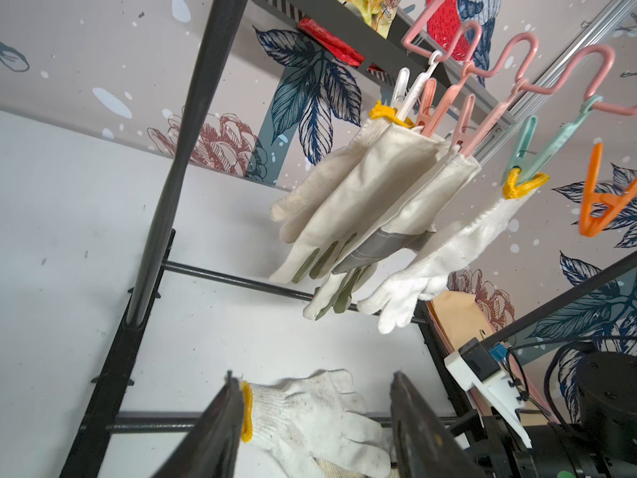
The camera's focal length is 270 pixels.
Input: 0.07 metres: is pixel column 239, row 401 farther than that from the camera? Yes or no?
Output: Yes
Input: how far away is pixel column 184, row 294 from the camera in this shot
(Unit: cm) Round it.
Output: 39 centimetres
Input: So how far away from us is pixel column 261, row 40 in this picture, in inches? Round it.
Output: 20 inches
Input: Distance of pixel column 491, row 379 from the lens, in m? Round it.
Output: 0.28 metres
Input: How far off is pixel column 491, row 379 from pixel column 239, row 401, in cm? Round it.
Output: 29 centimetres
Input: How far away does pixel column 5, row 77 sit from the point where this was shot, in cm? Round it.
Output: 42 centimetres
